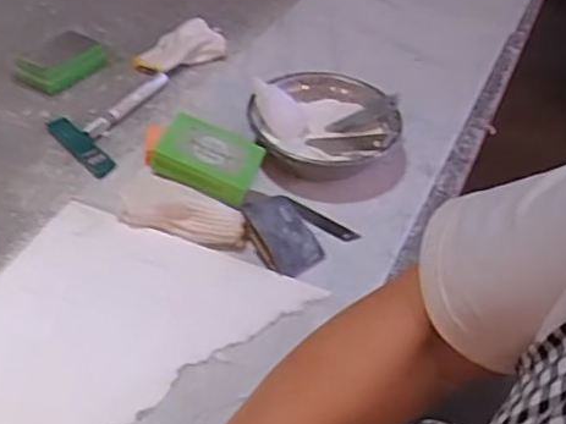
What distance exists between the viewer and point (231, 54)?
0.899m

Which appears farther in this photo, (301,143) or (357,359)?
(301,143)

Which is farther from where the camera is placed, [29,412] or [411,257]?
[411,257]

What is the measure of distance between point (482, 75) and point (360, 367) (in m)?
0.642

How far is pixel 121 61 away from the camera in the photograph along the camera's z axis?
87.4cm

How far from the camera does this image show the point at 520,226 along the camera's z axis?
33.8 centimetres

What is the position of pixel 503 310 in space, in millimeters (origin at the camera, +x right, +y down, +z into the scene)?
(108, 49, 341)

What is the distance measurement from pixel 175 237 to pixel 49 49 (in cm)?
34.5

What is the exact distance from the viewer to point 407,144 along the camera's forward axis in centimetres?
77.4

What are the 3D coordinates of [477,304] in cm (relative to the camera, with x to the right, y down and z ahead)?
(9.8, 4.7, 35.0)

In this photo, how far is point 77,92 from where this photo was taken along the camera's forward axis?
0.823 metres

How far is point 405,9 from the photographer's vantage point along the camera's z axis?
3.417 feet

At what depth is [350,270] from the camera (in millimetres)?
639

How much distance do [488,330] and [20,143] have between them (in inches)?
22.77

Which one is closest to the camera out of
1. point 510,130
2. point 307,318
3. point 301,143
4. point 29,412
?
point 29,412

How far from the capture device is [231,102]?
0.842 meters

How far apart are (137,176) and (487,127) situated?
0.446 metres

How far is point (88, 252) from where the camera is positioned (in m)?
0.608

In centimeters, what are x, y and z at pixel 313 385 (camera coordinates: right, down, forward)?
(1.7, 9.5, 38.1)

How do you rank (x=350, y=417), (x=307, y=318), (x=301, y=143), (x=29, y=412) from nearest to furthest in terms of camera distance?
1. (x=350, y=417)
2. (x=29, y=412)
3. (x=307, y=318)
4. (x=301, y=143)

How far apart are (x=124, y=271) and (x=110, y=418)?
0.442 feet

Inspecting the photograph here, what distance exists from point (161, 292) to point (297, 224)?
14.6 cm
